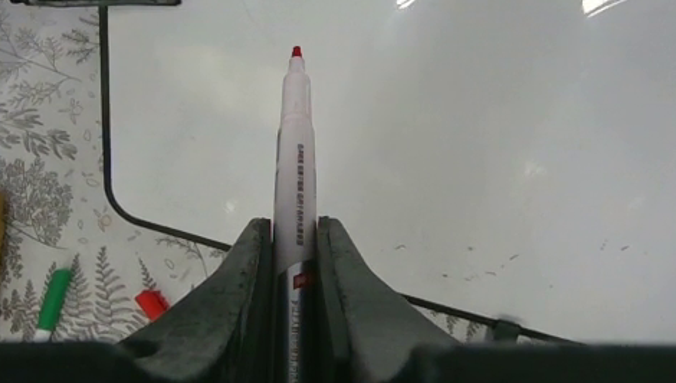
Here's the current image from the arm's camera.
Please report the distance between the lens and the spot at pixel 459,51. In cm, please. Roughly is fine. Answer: Approximately 31 cm.
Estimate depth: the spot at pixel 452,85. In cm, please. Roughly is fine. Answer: Its depth is about 32 cm.
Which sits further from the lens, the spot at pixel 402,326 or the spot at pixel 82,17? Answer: The more distant is the spot at pixel 82,17.
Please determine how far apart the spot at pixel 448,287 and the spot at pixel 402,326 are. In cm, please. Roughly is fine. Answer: The distance is about 31 cm.
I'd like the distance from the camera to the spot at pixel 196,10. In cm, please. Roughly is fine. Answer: The spot at pixel 196,10 sits about 33 cm away.
